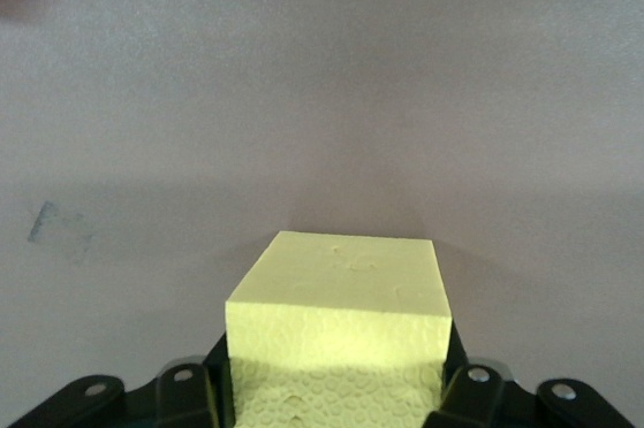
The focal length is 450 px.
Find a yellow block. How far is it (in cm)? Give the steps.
Location: (339, 319)
Opposite edges: (228, 341), (447, 341)
Span in pixels = 447 − 228 = 219 px
Actual span ≈ 5.8 cm
Depth = focal length × actual span / span in pixels = 450 × 5.8 / 219 = 11.9 cm
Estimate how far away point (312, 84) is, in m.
0.170
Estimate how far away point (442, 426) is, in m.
0.089
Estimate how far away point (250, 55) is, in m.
0.170
